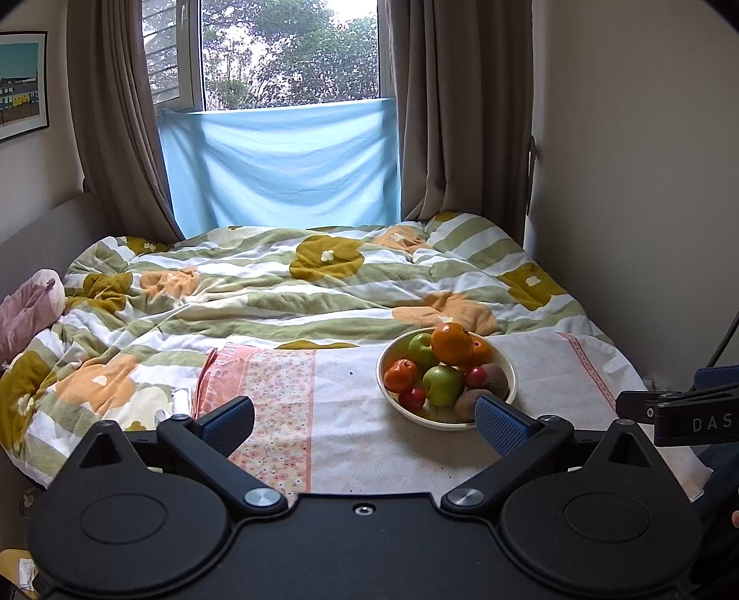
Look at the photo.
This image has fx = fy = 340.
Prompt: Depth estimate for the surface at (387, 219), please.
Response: The surface at (387, 219) appears at a camera distance of 166 cm.

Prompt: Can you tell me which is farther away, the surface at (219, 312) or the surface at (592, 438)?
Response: Of the surface at (219, 312) and the surface at (592, 438), the camera is farther from the surface at (219, 312).

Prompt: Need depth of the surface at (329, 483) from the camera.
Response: The camera is separated from the surface at (329, 483) by 36 cm.

